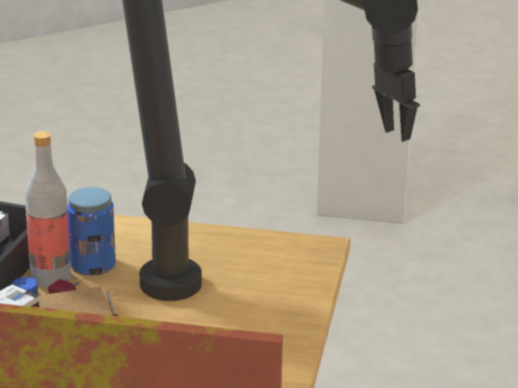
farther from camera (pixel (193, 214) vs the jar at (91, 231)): pixel (193, 214)
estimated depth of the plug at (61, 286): 2.65m
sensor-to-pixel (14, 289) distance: 2.54m
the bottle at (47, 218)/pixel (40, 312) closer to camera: pixel (40, 312)
